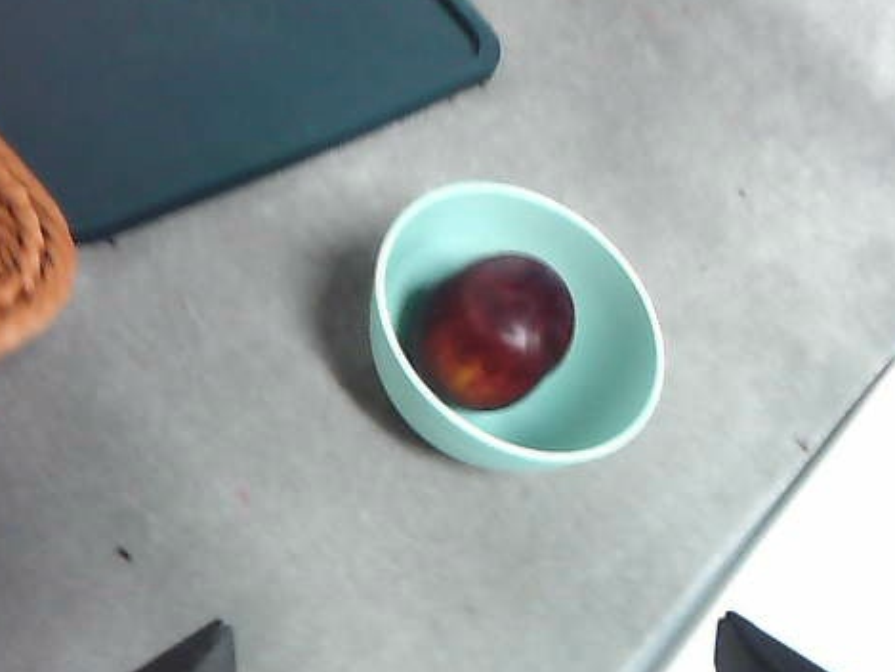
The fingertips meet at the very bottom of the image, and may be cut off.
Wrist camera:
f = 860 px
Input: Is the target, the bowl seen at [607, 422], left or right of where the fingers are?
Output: right
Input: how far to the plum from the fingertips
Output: approximately 21.1 cm
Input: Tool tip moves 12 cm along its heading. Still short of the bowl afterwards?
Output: yes
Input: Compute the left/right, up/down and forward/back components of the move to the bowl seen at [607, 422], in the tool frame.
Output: 5.0 cm right, 4.5 cm down, 21.5 cm forward
